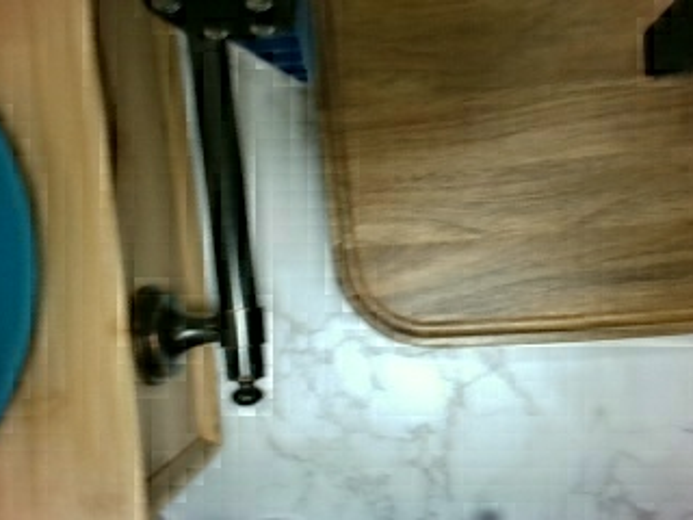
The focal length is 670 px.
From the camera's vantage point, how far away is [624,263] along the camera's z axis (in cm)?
39.0

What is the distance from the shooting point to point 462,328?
0.399 meters

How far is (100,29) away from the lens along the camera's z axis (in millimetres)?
326

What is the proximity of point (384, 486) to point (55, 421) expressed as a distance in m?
0.206

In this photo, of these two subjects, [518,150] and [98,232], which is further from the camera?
[518,150]

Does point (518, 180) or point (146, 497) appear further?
point (518, 180)

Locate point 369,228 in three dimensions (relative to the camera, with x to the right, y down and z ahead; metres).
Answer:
(0.014, -0.019, 0.406)

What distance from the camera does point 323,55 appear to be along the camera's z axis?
0.410 metres

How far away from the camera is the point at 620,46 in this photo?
0.390 m

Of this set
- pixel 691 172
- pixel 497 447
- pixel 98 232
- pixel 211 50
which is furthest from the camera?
pixel 497 447

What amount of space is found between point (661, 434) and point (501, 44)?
25.3 cm

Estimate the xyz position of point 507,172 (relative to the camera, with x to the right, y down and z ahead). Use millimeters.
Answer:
(96, -52, 397)

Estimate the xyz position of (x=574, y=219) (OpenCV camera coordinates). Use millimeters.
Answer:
(134, -24, 393)

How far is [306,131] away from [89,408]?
0.702ft

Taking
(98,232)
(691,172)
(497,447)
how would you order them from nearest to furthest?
(98,232), (691,172), (497,447)

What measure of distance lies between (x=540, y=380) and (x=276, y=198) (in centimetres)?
20.0

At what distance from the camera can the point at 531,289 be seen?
39.5 cm

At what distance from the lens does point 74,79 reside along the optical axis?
305mm

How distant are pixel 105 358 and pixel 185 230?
0.423 ft

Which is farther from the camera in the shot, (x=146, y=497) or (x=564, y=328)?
(x=564, y=328)

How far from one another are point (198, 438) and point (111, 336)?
0.411 ft

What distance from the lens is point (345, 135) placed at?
0.409m

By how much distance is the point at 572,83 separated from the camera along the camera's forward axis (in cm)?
39.3
